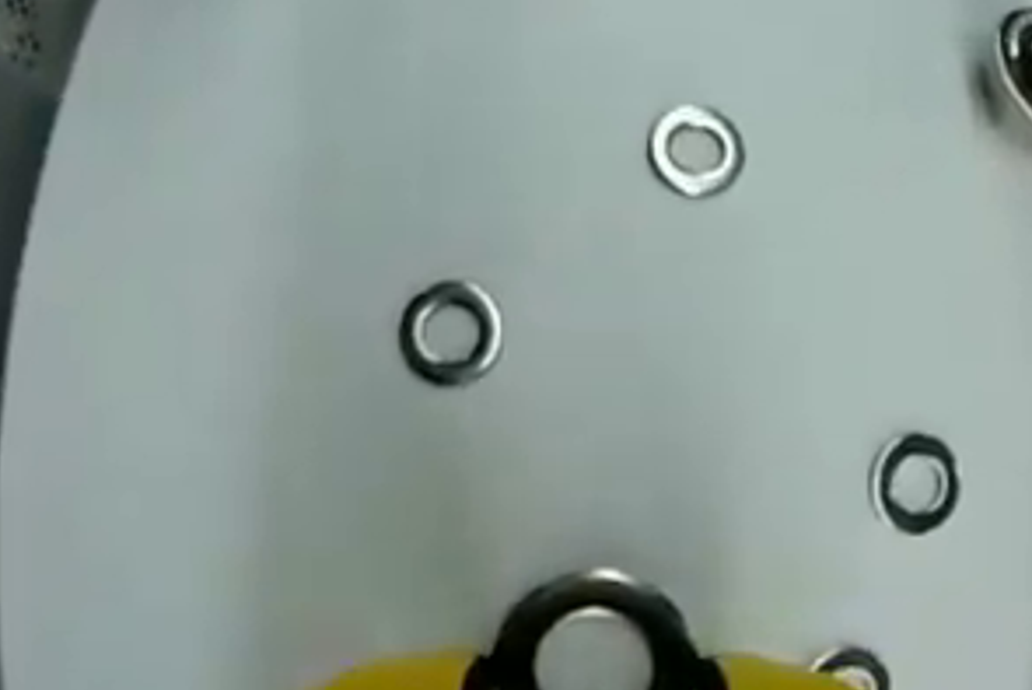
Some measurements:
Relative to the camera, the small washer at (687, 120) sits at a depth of 144 mm.
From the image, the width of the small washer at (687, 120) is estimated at 19 mm.
